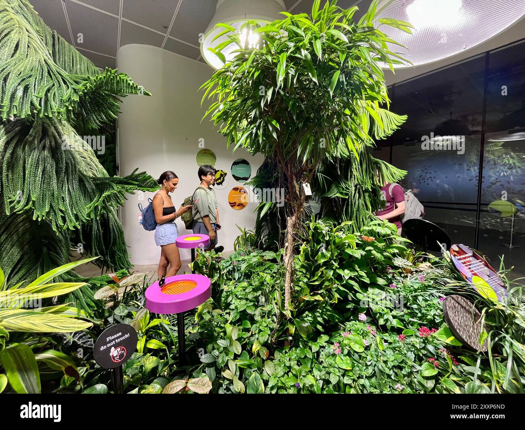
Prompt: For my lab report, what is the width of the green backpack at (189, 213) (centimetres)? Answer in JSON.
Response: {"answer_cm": 24.8}

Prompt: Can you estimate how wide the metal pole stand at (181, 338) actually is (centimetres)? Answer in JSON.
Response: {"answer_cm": 4.0}

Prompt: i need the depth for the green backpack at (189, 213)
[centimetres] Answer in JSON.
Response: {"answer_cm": 369.6}

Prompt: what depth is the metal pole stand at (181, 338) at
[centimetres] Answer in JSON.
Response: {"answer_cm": 151.6}

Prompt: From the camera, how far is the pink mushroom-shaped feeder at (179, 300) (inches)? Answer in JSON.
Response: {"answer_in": 53.1}

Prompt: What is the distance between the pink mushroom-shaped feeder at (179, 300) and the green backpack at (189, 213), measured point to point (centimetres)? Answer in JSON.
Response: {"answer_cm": 248.6}

